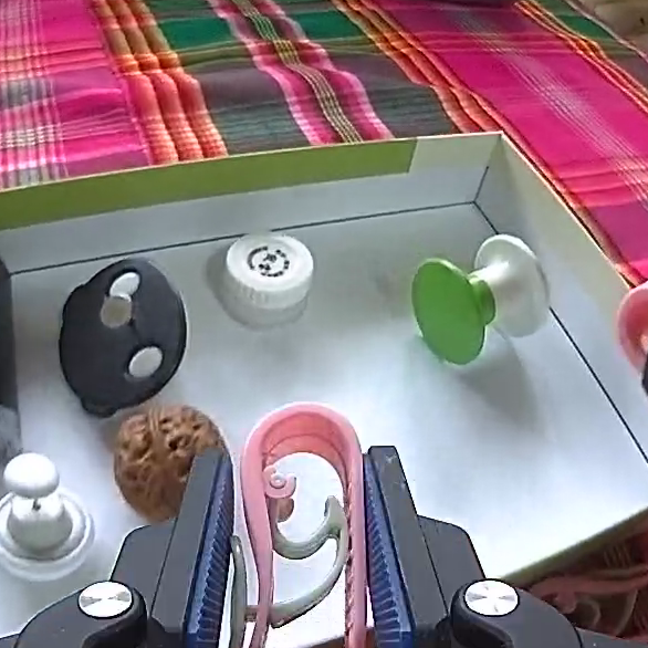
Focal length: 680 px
After turning the picture upside down, would the pink clip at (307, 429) end up nearer the bottom edge than the white cap at (265, 284)?
Answer:
No
If someone said the pink clip is nearer the camera than the white cap at (265, 284), would they be right or wrong?
Answer:
Right
